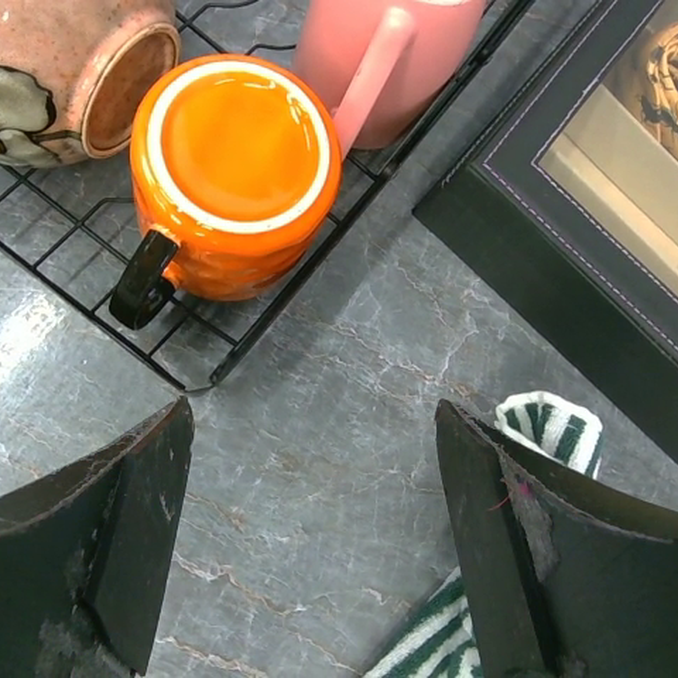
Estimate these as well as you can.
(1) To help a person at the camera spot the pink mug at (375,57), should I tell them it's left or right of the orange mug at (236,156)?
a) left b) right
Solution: b
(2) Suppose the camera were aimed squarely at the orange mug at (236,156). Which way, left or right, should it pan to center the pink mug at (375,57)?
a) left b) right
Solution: b
